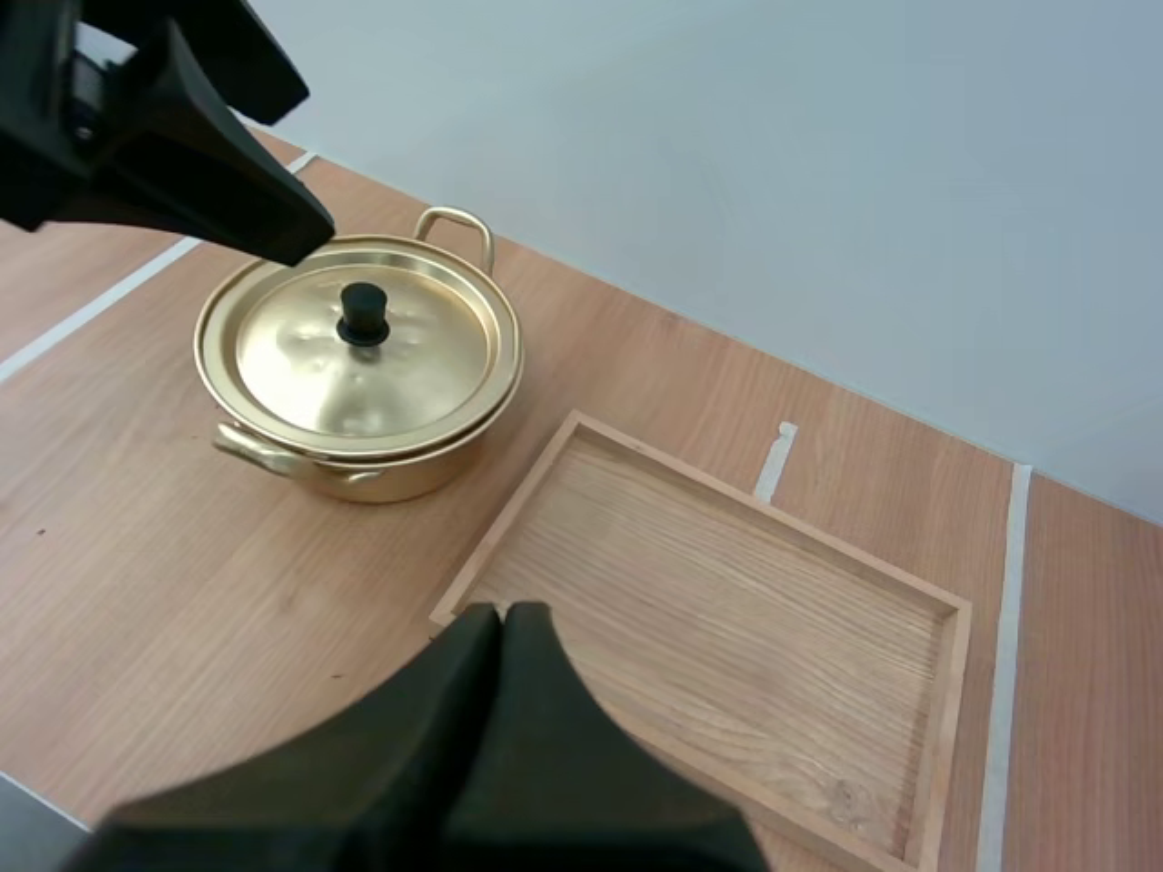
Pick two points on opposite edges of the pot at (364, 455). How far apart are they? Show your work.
Physical size ~ 16.0 cm
Edges: (226, 411), (518, 324)
Size in the image = sqrt((518 - 226)**2 + (411 - 324)**2) = 305 px
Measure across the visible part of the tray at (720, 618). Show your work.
Physical size ~ 25.7 cm
Edges: (488, 533), (950, 764)
Size in the image = sqrt((950 - 488)**2 + (764 - 533)**2) = 517 px
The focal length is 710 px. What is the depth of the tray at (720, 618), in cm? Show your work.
Depth = focal length * physical size / size in the image = 710 * 25.7 / 517 = 35.3 cm
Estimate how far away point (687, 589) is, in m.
0.393
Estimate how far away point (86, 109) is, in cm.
15.5
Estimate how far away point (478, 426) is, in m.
0.365
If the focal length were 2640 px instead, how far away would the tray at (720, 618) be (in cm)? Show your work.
Depth = focal length * physical size / size in the image = 2640 * 25.7 / 517 = 131.2 cm
